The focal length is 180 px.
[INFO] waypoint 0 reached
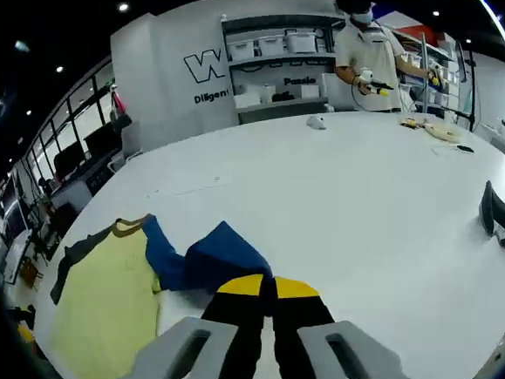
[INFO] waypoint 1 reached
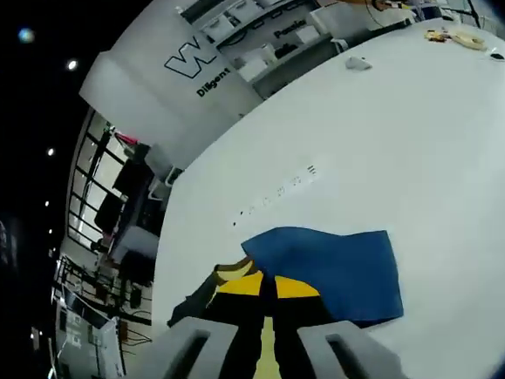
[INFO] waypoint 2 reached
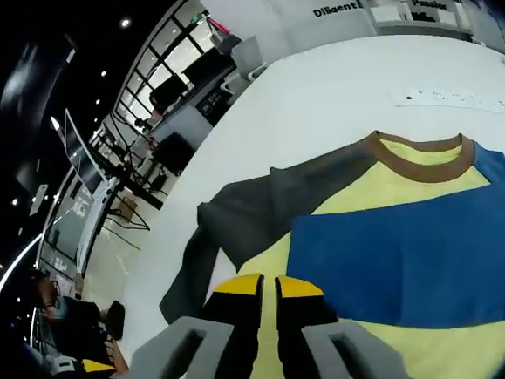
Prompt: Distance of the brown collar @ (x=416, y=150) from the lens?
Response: About 13.1 centimetres.

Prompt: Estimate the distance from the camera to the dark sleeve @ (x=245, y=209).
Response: About 21.4 centimetres from the camera.

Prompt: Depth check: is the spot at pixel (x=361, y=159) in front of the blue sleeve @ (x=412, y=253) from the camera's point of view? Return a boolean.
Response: False

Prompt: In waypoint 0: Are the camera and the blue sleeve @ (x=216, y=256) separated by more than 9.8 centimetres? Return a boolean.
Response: True

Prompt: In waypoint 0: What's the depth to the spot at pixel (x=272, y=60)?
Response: 204.3 centimetres.

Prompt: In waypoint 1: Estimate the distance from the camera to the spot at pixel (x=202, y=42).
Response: Approximately 170.1 centimetres.

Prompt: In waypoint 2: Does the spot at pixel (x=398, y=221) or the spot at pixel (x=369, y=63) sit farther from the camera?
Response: The spot at pixel (x=369, y=63), by depth.

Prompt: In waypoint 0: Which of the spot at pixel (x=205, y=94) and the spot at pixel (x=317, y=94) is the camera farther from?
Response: The more distant is the spot at pixel (x=205, y=94).

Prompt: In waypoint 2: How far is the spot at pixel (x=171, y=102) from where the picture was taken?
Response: 225.4 centimetres.

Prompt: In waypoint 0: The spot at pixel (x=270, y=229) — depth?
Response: The camera is 30.5 centimetres from the spot at pixel (x=270, y=229).

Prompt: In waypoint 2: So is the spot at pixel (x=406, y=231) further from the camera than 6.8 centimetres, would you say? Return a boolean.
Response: True

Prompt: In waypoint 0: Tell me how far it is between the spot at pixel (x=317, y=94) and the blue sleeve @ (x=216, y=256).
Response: About 230.3 centimetres.

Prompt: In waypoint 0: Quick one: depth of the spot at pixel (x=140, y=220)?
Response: Estimated at 39.6 centimetres.

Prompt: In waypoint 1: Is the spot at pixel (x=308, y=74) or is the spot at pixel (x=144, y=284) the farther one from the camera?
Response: The spot at pixel (x=144, y=284), by depth.

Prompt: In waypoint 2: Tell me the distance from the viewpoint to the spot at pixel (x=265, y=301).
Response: The camera is 14.1 centimetres from the spot at pixel (x=265, y=301).

